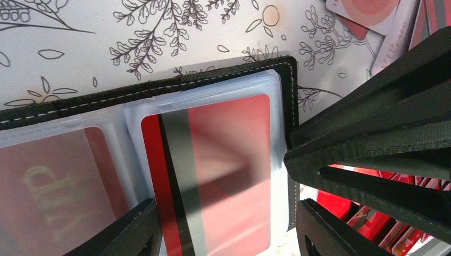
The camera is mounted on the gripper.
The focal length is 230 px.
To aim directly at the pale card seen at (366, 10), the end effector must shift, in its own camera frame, up.
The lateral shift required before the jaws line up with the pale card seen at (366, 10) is 7 cm to the right.
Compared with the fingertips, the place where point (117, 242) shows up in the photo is lower.
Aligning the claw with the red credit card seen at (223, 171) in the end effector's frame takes 0 cm to the left and 1 cm up.
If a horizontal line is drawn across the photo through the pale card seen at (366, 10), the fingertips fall below it.
